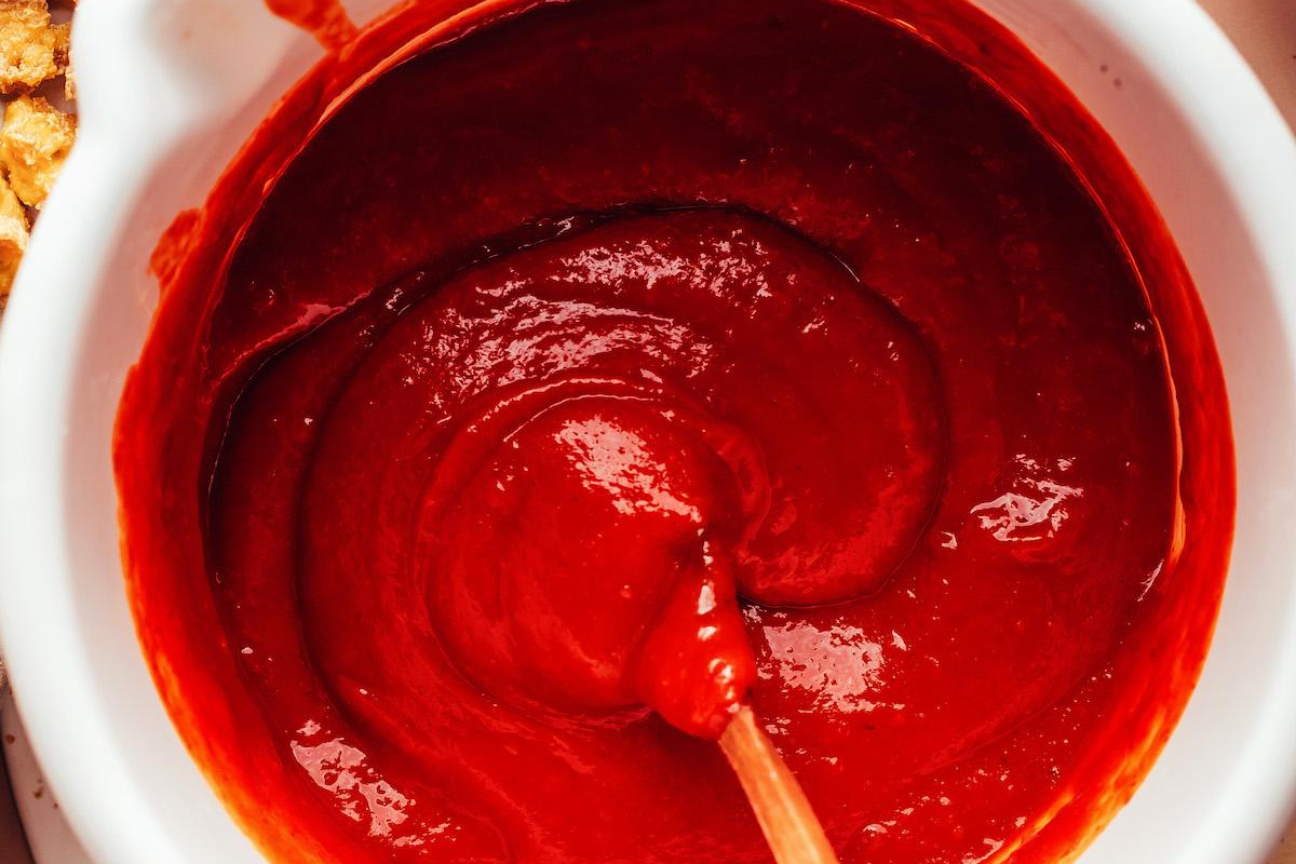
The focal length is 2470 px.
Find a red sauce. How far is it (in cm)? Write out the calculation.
Pixel: (672, 468)
Edges: (163, 693), (1172, 251)
Apparent span = √((1172 - 163)² + (693 - 251)²) = 1102 px
Actual span ≈ 16.4 cm
Depth = focal length × actual span / apparent span = 2470 × 16.4 / 1102 = 36.8 cm
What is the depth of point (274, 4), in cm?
32.6
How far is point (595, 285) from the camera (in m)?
0.374
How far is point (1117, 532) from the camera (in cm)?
36.2
